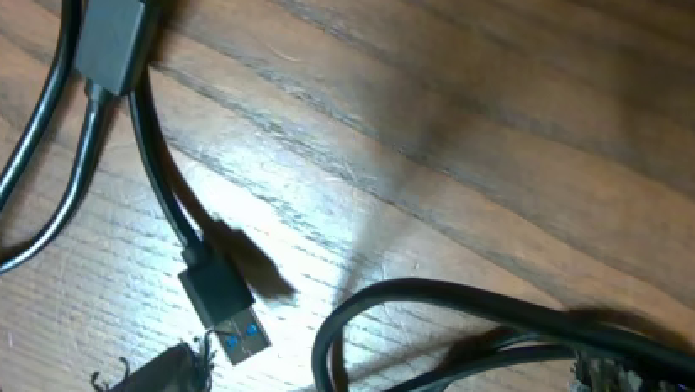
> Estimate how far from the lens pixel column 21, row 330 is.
Approx. 181 mm.
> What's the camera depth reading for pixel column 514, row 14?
Approx. 127 mm.
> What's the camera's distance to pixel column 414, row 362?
Approx. 161 mm.
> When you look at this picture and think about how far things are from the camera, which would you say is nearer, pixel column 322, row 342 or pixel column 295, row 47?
Pixel column 295, row 47.
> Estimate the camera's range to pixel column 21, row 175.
Approx. 161 mm.
